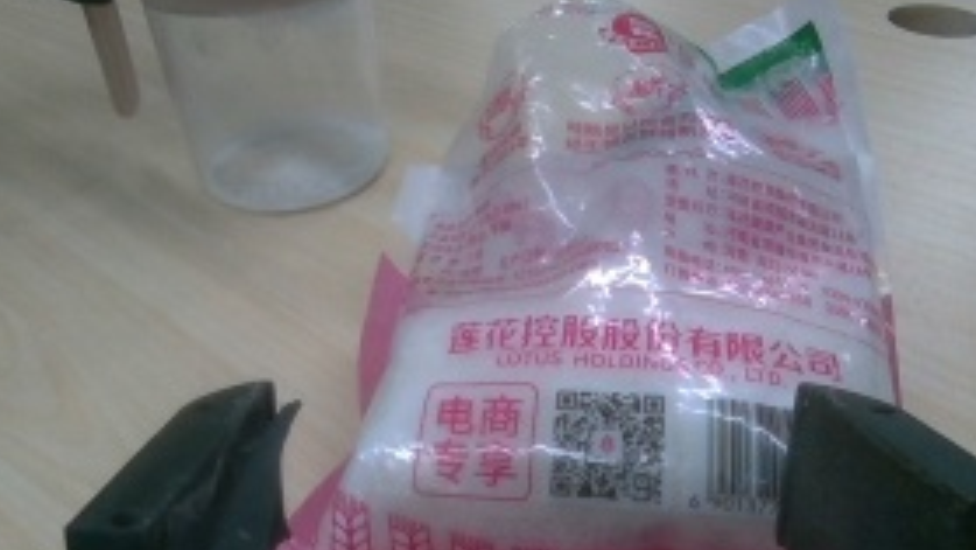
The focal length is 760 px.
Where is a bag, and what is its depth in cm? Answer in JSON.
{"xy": [631, 285], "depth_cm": 16.5}
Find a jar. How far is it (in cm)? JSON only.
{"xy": [271, 75], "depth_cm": 25.9}
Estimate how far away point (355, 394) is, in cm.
22.6
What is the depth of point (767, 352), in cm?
15.9
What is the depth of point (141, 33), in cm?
46.1
